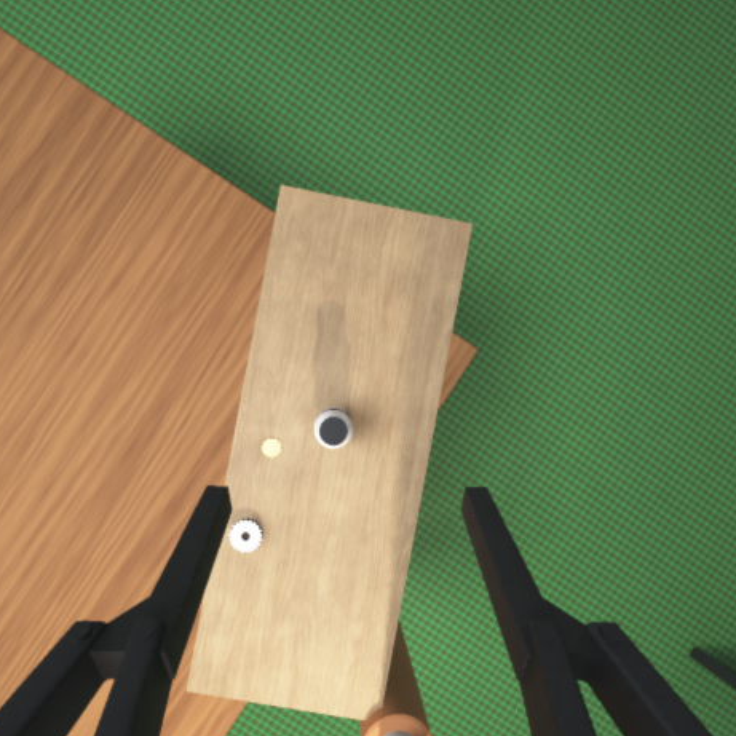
The estimated depth of the gear seen at (246, 527) from the camera is 0.476 m.
Pixel (696, 706) lies at roughly 1.173 m from the camera.
Relative to the camera, the coin seen at (272, 447) is deeper than the bottle seen at (332, 428) by 0.078 m.
In the real scene, the bottle seen at (332, 428) and the gear seen at (246, 527) are separated by 0.182 m, point to point.
distance from pixel (696, 706) to the coin seen at (272, 447) is roughly 1.556 m
With pixel (149, 474) set to zero depth, pixel (599, 519) sits at 0.704 m.
Looking through the camera, pixel (299, 728) is about 1.076 m away.
The distance from the camera to pixel (299, 227) is 0.519 m.
